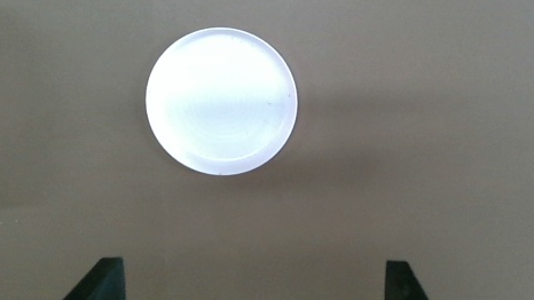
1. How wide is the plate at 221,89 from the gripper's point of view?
~0.187 meters.
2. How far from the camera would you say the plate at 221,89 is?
~0.558 meters.
